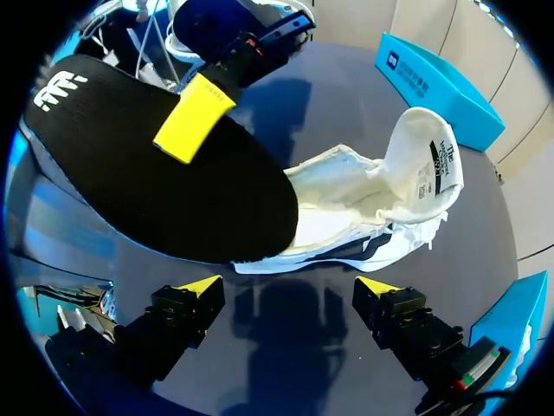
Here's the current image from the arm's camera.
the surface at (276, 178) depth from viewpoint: 111 mm
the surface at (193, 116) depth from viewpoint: 65 mm
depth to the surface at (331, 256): 156 mm
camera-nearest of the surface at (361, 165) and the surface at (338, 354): the surface at (361, 165)
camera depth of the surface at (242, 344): 175 mm
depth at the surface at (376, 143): 276 mm
